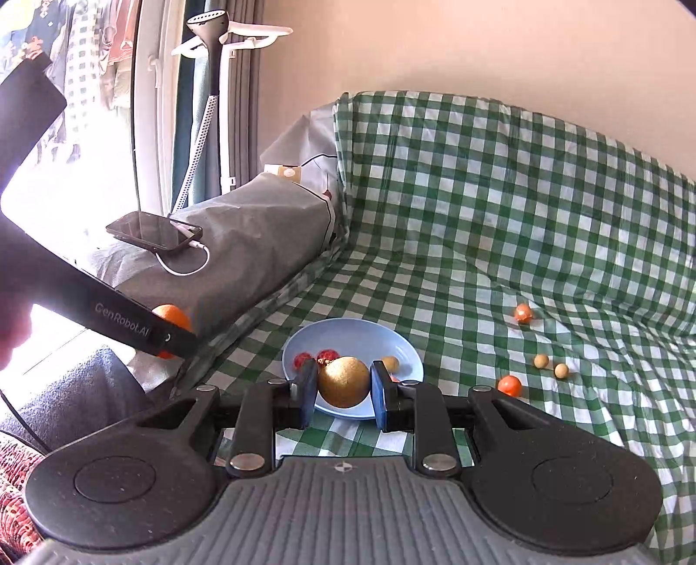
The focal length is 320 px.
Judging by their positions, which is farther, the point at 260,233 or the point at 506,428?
the point at 260,233

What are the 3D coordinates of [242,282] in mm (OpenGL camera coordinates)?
(-156, 14, -485)

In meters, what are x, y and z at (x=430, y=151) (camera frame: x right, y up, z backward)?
(0.204, 0.335, -0.706)

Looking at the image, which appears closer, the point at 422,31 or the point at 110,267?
the point at 110,267

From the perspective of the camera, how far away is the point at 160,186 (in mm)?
1042

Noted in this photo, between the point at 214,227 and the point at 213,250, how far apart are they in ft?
0.166

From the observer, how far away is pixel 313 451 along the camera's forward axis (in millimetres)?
337

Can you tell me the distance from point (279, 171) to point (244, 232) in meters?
0.343

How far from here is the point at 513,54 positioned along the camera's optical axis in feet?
2.078

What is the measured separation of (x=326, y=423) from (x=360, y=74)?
0.962 m

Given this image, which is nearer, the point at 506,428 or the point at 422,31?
the point at 506,428

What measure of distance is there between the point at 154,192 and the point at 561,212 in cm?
130.2

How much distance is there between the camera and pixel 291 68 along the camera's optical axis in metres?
0.917

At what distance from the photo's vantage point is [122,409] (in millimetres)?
278

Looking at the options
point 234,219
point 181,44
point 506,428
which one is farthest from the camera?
point 181,44

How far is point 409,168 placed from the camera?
0.734 m

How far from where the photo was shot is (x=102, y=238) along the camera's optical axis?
381 mm

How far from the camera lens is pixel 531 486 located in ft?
0.146

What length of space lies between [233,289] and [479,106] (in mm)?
680

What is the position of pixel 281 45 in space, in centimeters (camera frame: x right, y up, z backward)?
(-22.2, 86.2, -88.4)

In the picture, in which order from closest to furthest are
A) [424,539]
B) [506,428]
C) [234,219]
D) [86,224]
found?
[424,539]
[506,428]
[234,219]
[86,224]

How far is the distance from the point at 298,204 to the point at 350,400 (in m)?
0.546

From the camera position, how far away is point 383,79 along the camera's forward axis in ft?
2.719
